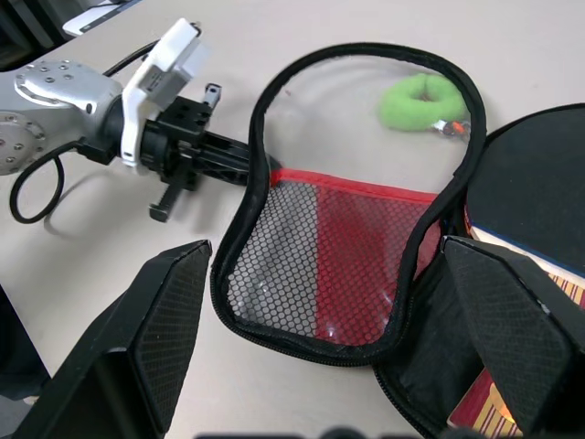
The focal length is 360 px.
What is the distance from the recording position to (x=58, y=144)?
0.263 meters

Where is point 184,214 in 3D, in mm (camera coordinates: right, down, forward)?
(-87, -4, 301)

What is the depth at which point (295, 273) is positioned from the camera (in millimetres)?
236

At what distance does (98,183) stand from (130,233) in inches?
3.12

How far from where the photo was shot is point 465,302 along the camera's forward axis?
95 mm

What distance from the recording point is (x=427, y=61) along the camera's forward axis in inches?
12.62

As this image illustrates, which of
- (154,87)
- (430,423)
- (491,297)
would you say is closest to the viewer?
(491,297)

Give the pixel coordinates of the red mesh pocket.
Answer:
(311, 261)

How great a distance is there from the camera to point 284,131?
1.095 feet

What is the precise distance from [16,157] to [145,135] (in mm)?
87

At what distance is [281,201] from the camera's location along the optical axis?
0.890 ft

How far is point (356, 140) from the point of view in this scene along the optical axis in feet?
1.024

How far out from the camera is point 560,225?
22.0 centimetres

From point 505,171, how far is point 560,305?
0.215 metres

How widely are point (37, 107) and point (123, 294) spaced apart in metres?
0.233

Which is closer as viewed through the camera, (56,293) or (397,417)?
(397,417)

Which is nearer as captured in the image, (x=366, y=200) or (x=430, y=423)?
(x=430, y=423)

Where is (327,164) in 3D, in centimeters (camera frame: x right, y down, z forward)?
(3.3, -4.6, 30.3)
